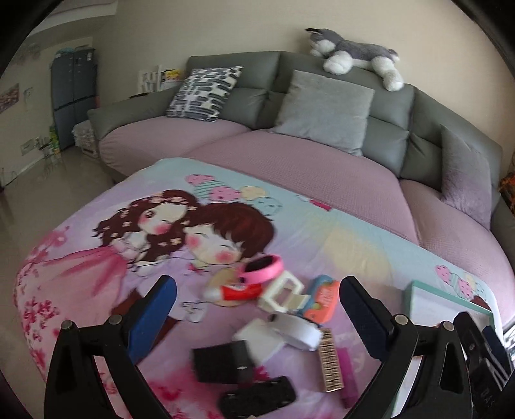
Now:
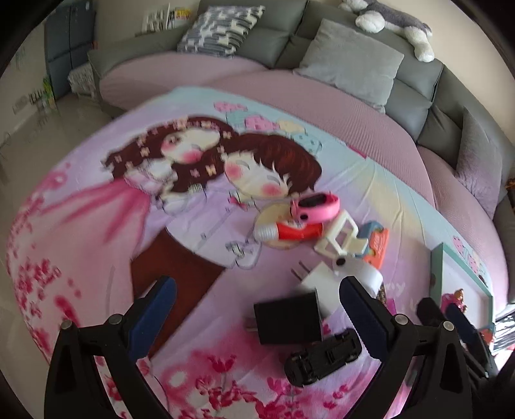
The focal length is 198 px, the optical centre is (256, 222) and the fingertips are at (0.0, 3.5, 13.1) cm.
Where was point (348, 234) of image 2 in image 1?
[292, 290]
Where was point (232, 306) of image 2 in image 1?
[182, 351]
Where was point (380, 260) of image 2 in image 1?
[328, 312]
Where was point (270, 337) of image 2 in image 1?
[204, 376]
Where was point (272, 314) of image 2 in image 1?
[204, 358]
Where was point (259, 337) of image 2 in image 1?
[198, 375]
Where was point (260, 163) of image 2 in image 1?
[217, 232]
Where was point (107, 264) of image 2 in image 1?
[94, 311]
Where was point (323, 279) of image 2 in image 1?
[256, 333]
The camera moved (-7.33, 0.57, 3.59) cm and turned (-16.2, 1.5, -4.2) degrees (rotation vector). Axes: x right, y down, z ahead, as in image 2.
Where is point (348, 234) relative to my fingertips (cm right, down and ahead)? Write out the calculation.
Match in image 1: (292, 290)
Lens distortion: too large to triangulate
Estimated depth: about 20.6 cm
Right of the camera: about 10.4 cm
Down from the camera: about 1.3 cm
From the fingertips = (right, down, depth) - fingertips = (10.4, 1.3, 20.6) - (0.0, 3.5, 13.1) = (10.4, -2.2, 7.5) cm
Is that point where the fingertips would close? no
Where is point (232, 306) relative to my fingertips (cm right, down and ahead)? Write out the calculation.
Match in image 1: (182, 351)
Lens distortion: too large to triangulate
Estimated depth: about 16.5 cm
Right of the camera: about -2.2 cm
Down from the camera: about 7.5 cm
From the fingertips = (right, down, depth) - fingertips = (-2.2, 7.5, 16.5) - (0.0, 3.5, 13.1) = (-2.2, 4.0, 3.4) cm
Is that point where the fingertips would close? no
